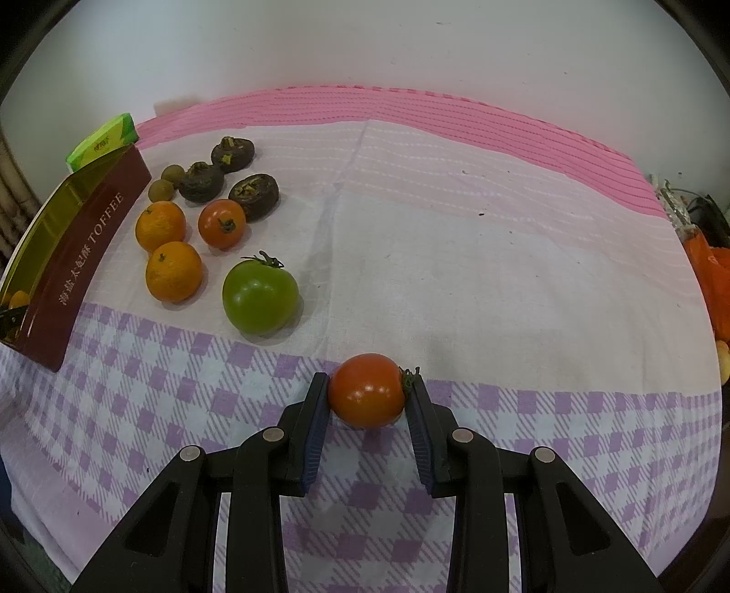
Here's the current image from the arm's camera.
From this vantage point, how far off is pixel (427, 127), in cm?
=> 25.1 cm.
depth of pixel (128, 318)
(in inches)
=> Roughly 5.4 in.
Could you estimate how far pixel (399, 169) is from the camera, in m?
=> Maybe 0.204 m.
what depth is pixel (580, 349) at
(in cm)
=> 13.6 cm, roughly.
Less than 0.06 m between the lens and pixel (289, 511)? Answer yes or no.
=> No
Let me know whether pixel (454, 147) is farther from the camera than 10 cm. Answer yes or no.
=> Yes
